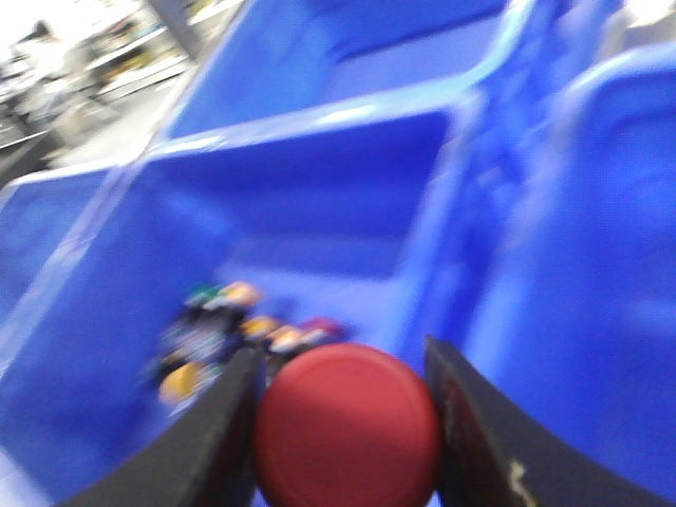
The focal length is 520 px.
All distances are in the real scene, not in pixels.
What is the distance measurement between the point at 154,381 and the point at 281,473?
0.518m

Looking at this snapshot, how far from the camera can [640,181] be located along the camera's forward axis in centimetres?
31.2

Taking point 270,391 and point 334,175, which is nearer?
point 270,391

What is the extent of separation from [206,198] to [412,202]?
0.278 metres

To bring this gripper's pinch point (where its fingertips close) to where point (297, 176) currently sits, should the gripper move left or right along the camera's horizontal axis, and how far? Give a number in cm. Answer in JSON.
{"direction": "left", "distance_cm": 3.8}

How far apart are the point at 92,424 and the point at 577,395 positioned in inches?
19.11

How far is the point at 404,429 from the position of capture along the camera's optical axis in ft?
0.329

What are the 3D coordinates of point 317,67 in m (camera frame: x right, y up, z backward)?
(-0.026, 0.260, -0.779)

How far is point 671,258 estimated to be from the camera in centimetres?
35.1

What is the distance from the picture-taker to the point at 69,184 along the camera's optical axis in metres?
0.772

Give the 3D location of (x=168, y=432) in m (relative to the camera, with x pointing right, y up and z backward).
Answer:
(-0.026, -0.029, -0.081)

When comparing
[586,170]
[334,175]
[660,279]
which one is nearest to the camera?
[586,170]

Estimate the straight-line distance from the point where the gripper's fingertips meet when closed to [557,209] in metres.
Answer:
0.176

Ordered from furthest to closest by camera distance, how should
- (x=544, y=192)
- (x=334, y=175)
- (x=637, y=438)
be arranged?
(x=334, y=175), (x=637, y=438), (x=544, y=192)

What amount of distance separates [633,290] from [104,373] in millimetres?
505

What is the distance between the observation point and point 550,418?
0.252 metres

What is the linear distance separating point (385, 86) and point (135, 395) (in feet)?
1.610

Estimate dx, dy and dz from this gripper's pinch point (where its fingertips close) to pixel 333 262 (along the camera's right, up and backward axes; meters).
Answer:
(-0.005, 0.010, -0.436)

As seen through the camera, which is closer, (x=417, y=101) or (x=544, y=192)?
(x=544, y=192)

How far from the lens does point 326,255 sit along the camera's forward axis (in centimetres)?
56.4

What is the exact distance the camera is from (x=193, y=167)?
55.2cm

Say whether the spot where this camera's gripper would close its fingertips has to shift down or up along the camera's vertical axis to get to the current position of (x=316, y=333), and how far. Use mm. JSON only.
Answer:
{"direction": "down", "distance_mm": 52}

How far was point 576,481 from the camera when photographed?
65mm

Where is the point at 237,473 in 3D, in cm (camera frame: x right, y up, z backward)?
(-1.6, -3.9, -8.8)

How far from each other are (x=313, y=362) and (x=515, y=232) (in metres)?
0.171

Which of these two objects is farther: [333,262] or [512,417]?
[333,262]

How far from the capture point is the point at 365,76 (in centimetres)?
74.2
